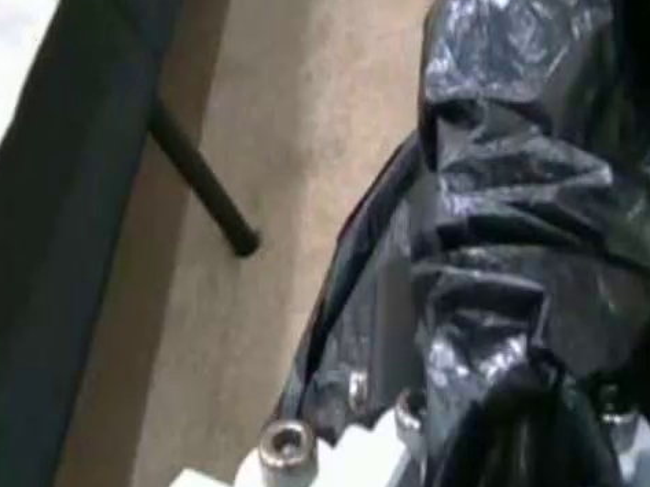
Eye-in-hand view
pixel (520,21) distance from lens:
12.6 cm.
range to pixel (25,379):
41.5 cm.
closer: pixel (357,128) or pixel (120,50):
Pixel (120,50).
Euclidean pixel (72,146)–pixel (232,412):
24.8 cm.
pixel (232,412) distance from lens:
64.2 cm.
